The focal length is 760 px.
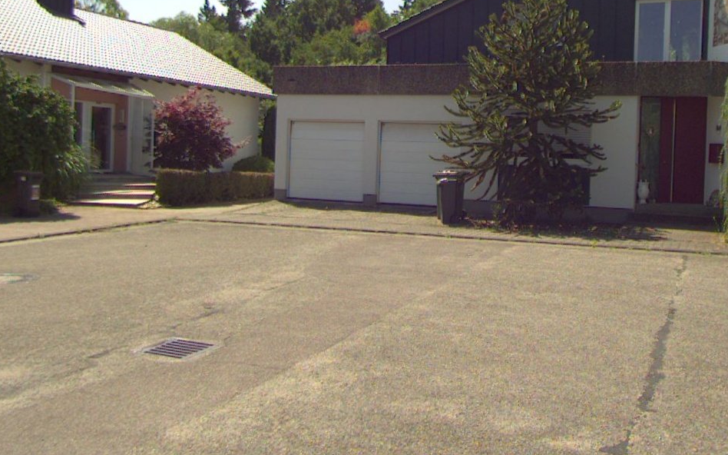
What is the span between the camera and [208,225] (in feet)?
45.7

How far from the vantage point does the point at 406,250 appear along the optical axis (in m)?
11.0

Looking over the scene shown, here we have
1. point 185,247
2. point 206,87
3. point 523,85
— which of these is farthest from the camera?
point 206,87

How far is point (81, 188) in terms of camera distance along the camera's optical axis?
64.5 feet

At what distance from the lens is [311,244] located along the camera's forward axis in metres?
11.7

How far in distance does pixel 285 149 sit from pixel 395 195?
352 cm

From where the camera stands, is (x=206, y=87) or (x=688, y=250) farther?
(x=206, y=87)

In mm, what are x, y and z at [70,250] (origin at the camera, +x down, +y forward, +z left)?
(270, 10292, 3900)

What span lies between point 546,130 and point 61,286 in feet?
40.6

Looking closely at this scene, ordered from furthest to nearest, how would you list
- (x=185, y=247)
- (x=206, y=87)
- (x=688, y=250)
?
(x=206, y=87), (x=688, y=250), (x=185, y=247)

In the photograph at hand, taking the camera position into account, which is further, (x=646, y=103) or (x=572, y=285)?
(x=646, y=103)

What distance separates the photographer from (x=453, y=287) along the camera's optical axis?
27.8ft

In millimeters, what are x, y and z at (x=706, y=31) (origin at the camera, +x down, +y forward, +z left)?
(-4486, 17464, -8201)

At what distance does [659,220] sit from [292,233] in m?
7.83

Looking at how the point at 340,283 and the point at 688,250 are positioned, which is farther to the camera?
the point at 688,250

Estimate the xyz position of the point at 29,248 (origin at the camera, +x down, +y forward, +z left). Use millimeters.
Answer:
(254, 10456, 4503)

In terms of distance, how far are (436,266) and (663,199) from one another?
946 cm

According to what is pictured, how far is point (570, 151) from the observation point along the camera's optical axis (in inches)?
705

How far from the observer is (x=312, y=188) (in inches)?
820

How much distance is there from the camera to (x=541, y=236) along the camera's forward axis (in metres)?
13.4

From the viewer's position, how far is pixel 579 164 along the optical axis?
16282 millimetres

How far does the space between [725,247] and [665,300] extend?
17.5ft

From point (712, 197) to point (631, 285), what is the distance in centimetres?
982
